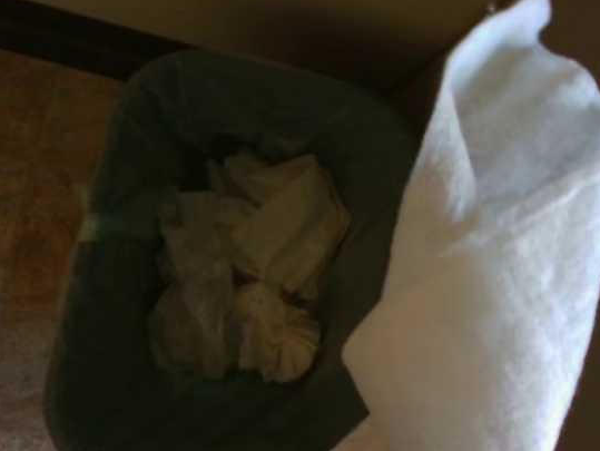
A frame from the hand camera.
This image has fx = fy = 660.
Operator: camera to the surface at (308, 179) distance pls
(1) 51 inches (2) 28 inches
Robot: 2
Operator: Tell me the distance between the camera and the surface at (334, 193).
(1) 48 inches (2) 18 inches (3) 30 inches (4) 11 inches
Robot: 3
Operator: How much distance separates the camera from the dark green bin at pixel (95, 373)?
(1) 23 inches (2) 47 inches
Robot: 1
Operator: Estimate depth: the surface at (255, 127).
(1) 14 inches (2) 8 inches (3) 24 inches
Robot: 3
